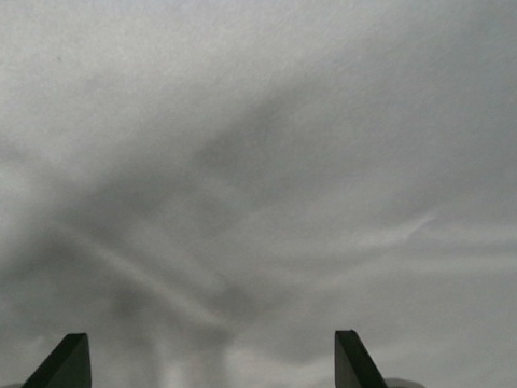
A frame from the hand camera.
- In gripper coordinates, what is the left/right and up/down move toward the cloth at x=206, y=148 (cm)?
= left 0.5, then up 7.3
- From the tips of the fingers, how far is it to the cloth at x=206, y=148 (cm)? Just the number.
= 8.3
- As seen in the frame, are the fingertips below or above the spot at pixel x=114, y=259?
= below
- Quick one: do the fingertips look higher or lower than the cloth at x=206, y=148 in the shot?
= lower
